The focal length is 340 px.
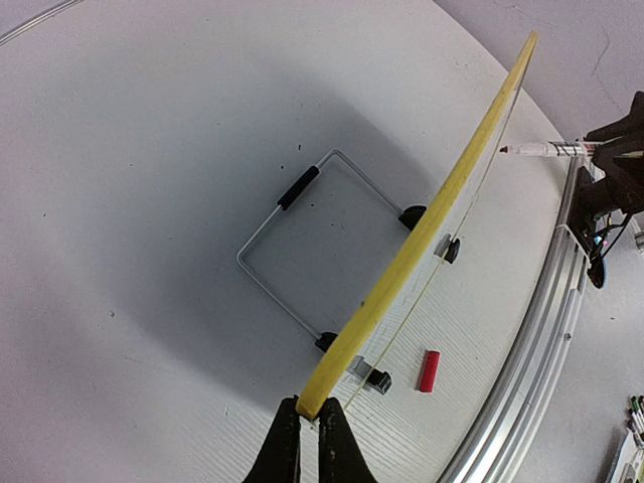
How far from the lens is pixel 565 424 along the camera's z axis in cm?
34.1

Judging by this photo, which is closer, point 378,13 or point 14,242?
point 14,242

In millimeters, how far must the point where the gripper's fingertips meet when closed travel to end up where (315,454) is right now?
200

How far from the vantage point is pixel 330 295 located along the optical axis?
297 millimetres

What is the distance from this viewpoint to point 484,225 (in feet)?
1.286

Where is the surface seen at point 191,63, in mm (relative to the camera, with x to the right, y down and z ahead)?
(-134, -188, 329)

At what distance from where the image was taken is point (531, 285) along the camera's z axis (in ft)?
1.295

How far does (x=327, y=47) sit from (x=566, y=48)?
50.0cm

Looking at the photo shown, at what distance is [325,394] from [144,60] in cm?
38.1

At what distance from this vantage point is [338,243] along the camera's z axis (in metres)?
0.316

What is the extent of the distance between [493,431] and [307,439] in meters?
0.211

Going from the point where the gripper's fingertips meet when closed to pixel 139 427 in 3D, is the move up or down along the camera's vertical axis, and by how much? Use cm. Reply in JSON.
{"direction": "down", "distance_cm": 9.4}

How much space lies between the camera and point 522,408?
31.6cm

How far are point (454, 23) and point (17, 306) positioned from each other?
810 millimetres

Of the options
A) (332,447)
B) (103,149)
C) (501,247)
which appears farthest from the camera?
(501,247)

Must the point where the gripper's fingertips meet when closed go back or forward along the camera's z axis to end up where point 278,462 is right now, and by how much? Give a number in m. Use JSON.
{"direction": "back", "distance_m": 0.032}

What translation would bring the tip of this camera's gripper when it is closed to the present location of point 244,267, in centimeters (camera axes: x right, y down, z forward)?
(-5.8, -2.5, 18.5)

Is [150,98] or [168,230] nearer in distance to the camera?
[168,230]

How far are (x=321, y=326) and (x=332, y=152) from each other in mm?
175

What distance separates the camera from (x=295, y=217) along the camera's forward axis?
0.310 metres

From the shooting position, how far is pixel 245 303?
0.270 m

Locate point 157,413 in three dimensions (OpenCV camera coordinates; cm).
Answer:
(-11.9, 13.5, 21.9)

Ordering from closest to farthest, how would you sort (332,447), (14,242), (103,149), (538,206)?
1. (332,447)
2. (14,242)
3. (103,149)
4. (538,206)

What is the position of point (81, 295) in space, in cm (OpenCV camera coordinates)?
(-18.4, 4.8, 22.6)

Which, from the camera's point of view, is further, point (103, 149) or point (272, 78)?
point (272, 78)

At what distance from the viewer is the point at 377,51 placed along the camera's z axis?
43.7 cm

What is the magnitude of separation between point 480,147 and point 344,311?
0.215 meters
